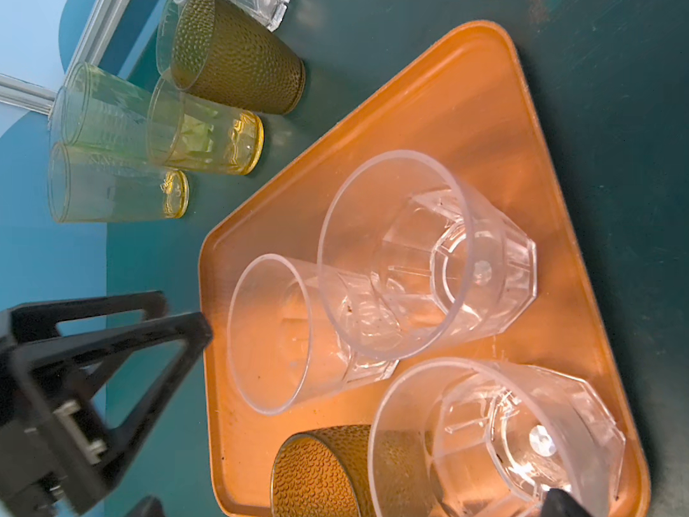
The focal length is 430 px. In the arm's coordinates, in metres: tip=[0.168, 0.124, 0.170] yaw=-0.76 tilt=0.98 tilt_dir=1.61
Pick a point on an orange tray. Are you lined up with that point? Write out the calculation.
Orange tray: at (454, 109)
Going straight down, the gripper lands at: (587, 418)
Error right in the picture ≈ -0.061 m
Error up in the picture ≈ 0.170 m
Picture right, in the arm's axes = (cos(yaw), sin(yaw)) = (cos(-0.76), sin(-0.76)) = (0.725, -0.689)
Picture up, in the arm's axes = (-sin(yaw), cos(yaw)) = (0.689, 0.725)
Move = error right · picture right + error up · picture up = -0.061 · (0.725, -0.689) + 0.170 · (0.689, 0.725) = (0.073, 0.165) m
New position = tip + move = (0.168, 0.124) + (0.073, 0.165) = (0.241, 0.289) m
Length of the move = √(0.073² + 0.165²) = 0.180 m
Lined up (within 0.02 m)? 0.180 ≥ 0.02, so no
